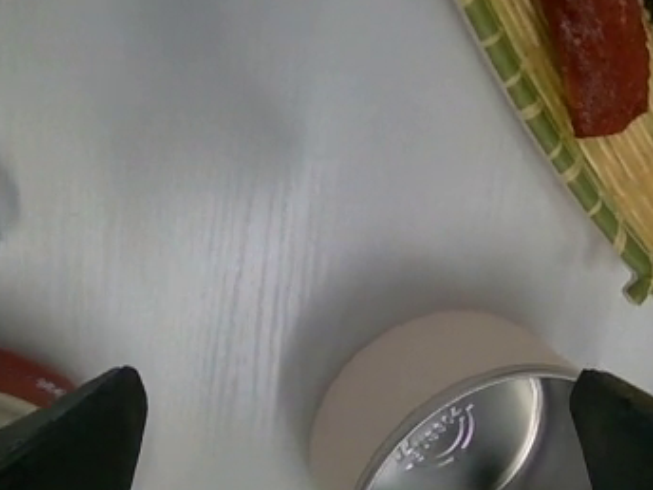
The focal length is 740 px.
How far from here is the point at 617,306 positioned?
316 millimetres

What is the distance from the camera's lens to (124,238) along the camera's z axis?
0.249 meters

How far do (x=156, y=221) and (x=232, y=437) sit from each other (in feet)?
0.297

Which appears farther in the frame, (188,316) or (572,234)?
(572,234)

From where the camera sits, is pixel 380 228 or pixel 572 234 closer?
pixel 380 228

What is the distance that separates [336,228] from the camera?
0.268 metres

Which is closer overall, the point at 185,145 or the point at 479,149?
the point at 185,145

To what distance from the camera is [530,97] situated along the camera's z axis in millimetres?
263

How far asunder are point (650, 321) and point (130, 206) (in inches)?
9.01

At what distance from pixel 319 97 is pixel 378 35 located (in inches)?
1.12

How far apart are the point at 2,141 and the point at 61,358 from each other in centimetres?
7.4

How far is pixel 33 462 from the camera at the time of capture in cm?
10.0

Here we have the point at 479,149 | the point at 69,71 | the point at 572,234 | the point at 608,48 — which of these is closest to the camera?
the point at 69,71

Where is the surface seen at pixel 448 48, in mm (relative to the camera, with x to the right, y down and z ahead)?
(43, -68, 259)

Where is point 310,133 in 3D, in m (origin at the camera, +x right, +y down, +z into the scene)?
(-0.005, -0.037, 0.255)

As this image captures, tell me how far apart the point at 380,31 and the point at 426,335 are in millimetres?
107

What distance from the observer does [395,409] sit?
0.793 ft

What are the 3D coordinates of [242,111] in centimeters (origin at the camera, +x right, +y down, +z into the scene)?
(-2.7, -4.3, 24.7)

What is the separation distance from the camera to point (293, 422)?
0.289 m

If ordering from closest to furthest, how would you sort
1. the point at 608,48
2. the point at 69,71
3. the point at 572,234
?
the point at 69,71
the point at 608,48
the point at 572,234

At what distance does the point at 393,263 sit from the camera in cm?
27.9

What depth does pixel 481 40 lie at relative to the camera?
0.824 ft
